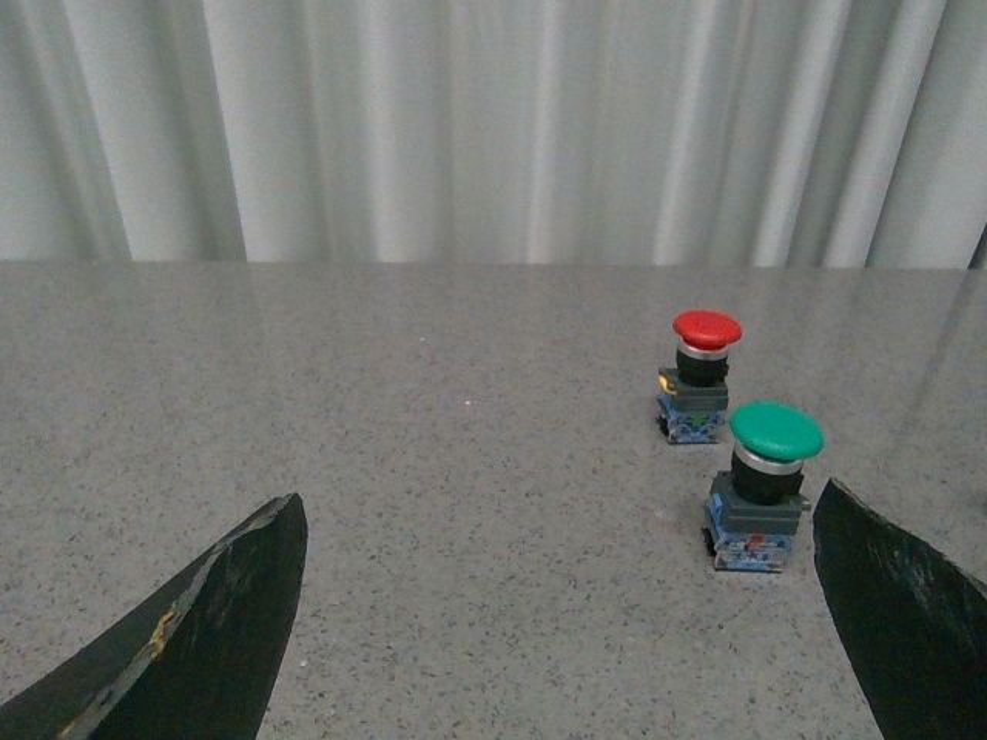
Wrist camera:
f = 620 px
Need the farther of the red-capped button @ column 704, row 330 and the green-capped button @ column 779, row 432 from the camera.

red-capped button

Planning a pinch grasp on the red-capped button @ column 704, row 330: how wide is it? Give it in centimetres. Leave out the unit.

3.6

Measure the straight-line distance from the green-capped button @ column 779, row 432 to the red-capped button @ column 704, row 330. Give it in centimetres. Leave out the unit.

9.7

